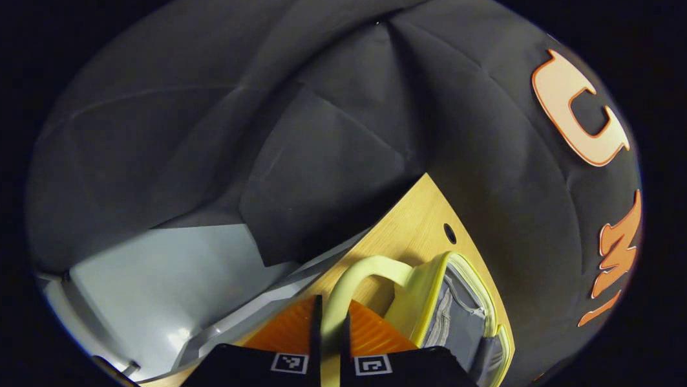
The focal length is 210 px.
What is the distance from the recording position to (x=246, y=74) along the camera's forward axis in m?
0.35

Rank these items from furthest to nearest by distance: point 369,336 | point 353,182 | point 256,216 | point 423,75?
1. point 256,216
2. point 353,182
3. point 423,75
4. point 369,336

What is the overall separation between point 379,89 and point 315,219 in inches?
21.21

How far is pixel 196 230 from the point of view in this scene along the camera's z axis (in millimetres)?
796

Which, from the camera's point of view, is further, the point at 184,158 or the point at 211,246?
the point at 211,246

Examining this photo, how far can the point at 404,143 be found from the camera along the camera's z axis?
55.3 cm

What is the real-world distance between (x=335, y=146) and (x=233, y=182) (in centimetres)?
41.6

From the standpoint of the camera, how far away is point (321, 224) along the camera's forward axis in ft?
2.48

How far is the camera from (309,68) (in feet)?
1.51

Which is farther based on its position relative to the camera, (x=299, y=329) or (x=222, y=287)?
(x=222, y=287)

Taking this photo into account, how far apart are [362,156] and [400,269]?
476 mm

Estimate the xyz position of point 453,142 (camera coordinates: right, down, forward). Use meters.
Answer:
(0.286, -0.155, 0.472)

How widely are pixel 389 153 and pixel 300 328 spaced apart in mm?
567

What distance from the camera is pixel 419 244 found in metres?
0.31

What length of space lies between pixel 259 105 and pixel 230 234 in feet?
2.39

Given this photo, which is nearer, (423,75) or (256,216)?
(423,75)

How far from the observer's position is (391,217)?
30.5 centimetres

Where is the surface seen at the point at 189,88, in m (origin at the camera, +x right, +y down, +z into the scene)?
(-0.294, -0.246, 0.270)

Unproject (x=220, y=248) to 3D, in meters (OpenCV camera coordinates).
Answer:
(-0.583, 0.286, 0.818)

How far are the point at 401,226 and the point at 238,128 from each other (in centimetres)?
49.7

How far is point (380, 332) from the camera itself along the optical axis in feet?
0.28

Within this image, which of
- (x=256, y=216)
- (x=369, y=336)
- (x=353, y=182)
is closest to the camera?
(x=369, y=336)

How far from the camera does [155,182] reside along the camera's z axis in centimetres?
39.7
